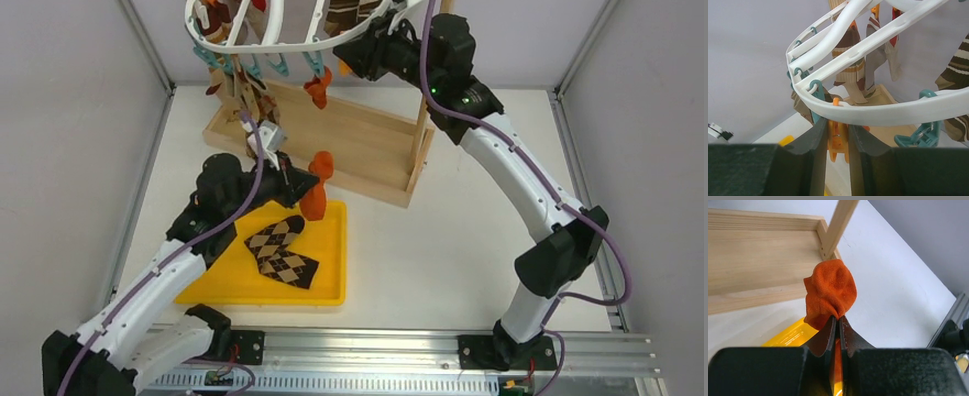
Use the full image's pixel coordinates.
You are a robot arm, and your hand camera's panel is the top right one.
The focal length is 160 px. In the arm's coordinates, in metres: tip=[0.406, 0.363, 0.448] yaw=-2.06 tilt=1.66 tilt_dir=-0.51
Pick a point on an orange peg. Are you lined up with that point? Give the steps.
Orange peg: at (838, 140)
Where the gripper would land if lowered straight down: (837, 118)
Gap right in the picture ≈ 0.001 m
Gap up in the picture ≈ -0.023 m
Picture right, in the arm's axes = (cos(yaw), sin(yaw)) = (cos(-2.06), sin(-2.06)) = (-0.470, -0.883)
Picture up, in the arm's axes = (-sin(yaw), cos(yaw)) = (0.883, -0.470)
Move = gap right × picture right + gap up × picture up = 0.001 × (-0.470, -0.883) + (-0.023) × (0.883, -0.470) = (-0.021, 0.010) m
Goal = tip + move = (0.406, 0.363) + (-0.021, 0.010) = (0.385, 0.373) m
Length of the move = √((-0.021)² + 0.010²) = 0.023 m
Lined up (within 0.02 m)? 0.023 ≥ 0.02, so no
